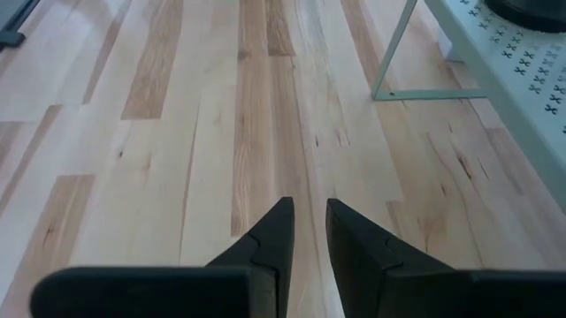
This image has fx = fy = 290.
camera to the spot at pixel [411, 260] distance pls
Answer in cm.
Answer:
About 6.1 centimeters.
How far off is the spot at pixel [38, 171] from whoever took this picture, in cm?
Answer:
About 28.7 centimeters.
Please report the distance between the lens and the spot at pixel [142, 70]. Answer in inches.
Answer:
About 14.8 inches.
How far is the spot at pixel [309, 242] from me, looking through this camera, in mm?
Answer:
About 263 millimeters.
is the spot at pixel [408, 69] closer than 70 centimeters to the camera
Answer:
Yes.
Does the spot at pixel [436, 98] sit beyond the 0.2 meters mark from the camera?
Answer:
Yes.
